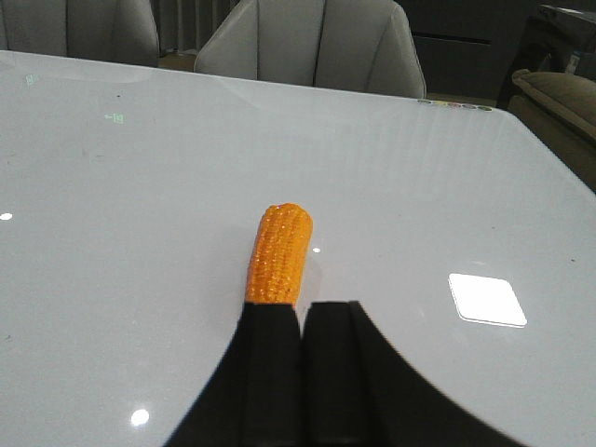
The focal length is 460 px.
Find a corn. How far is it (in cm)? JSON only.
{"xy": [282, 239], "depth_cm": 35.8}
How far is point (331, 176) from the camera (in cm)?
55.6
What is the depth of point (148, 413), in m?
0.27
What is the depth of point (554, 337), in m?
0.36
